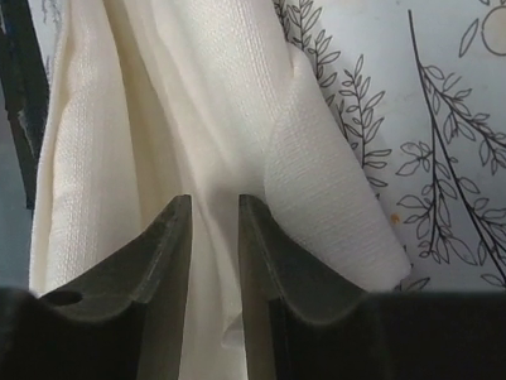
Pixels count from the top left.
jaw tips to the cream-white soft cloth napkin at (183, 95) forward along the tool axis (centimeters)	3.1
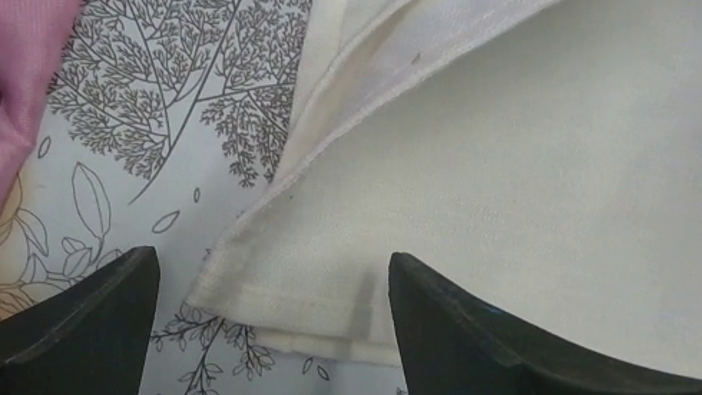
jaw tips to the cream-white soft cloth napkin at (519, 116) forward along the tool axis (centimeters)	5.5
